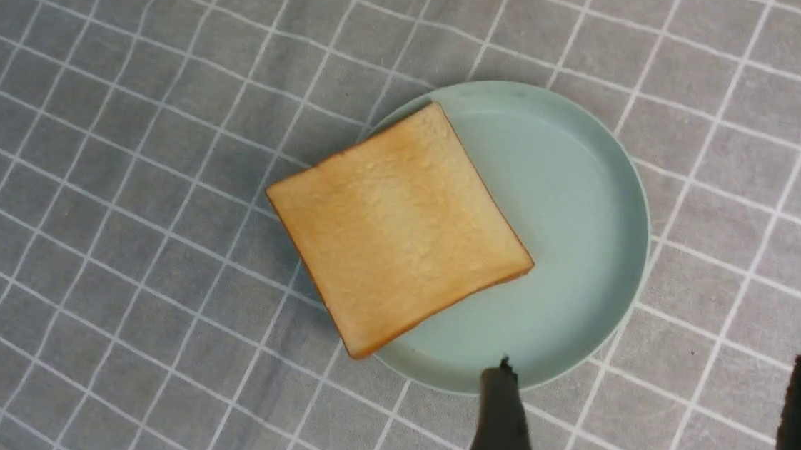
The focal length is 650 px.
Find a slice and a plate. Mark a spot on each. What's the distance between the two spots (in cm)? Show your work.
Slice: pixel (405, 238), depth ≈ 36.6 cm
Plate: pixel (547, 156), depth ≈ 38.9 cm
Offset across the image ≈ 9.9 cm
Depth offset = 38.9 − 36.6 = 2.3 cm
Straight-line distance = √(offset across the image² + depth offset²) = √(9.9² + 2.3²) = 10.2 cm
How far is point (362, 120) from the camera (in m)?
0.43
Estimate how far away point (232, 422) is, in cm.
40.7
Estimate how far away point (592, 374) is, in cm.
36.5
